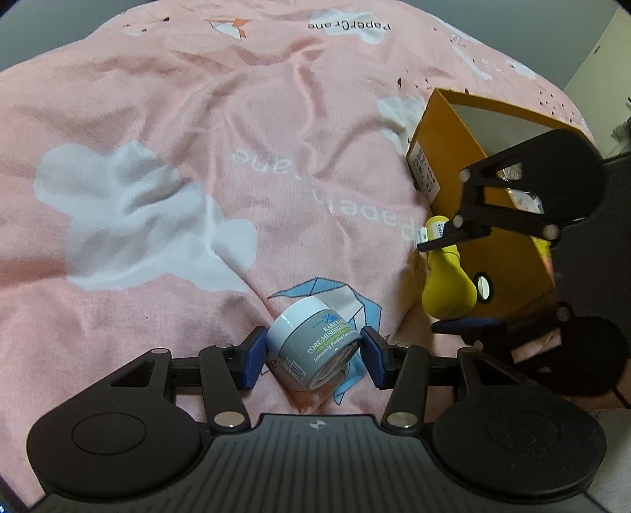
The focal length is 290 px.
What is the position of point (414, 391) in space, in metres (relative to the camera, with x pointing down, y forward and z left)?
(0.035, 0.072, -0.027)

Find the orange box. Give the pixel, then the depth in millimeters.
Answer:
(509, 241), 181 millimeters

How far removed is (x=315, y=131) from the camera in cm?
26.2

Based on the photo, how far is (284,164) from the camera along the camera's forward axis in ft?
0.731

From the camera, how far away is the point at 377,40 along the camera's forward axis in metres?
0.450

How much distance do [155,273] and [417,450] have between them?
13.5cm

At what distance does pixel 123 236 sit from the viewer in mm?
132

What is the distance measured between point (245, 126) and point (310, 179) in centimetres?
7.4

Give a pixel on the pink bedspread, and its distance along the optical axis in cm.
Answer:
[197,118], 19.3 cm

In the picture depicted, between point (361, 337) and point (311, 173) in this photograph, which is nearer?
point (361, 337)

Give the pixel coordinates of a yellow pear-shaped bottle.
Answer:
[448, 288]

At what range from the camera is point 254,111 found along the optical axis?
236 mm

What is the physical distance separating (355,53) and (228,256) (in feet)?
1.100

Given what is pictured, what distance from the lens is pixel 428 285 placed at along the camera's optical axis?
7.70 inches

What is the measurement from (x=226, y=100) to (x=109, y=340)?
21.8 cm

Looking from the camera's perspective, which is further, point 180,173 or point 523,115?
point 523,115

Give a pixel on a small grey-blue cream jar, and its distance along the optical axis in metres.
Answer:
[312,347], 0.127 metres

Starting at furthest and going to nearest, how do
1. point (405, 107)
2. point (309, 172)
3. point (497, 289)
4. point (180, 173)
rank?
point (405, 107), point (309, 172), point (497, 289), point (180, 173)

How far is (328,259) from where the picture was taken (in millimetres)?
211

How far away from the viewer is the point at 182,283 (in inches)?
5.25

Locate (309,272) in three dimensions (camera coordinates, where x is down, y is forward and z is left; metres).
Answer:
(0.006, 0.200, 0.005)
